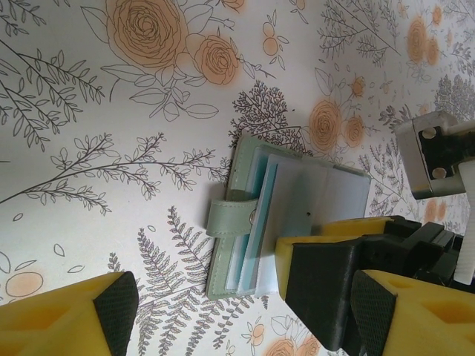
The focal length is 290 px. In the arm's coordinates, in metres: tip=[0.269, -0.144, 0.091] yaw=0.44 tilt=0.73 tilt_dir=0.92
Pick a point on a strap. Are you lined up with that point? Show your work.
Strap: at (230, 218)
Going straight down, the gripper lands at: (154, 228)
Offset right in the picture ~ 0.042 m
Offset up in the picture ~ 0.000 m
Picture right, in the arm's axes = (cos(yaw), sin(yaw)) = (cos(0.44), sin(0.44)) = (0.905, 0.426)
Picture up, in the arm's axes = (-sin(yaw), cos(yaw)) = (-0.426, 0.905)
Move = offset right * picture right + offset up * picture up = 0.042 * (0.905, 0.426) + 0.000 * (-0.426, 0.905) = (0.038, 0.018) m
New position = tip + move = (0.269, -0.144) + (0.038, 0.018) = (0.307, -0.126) m
Distance to move = sqrt(0.038**2 + 0.018**2) = 0.042 m
Lined up (within 0.02 m)? 0.042 >= 0.02, so no
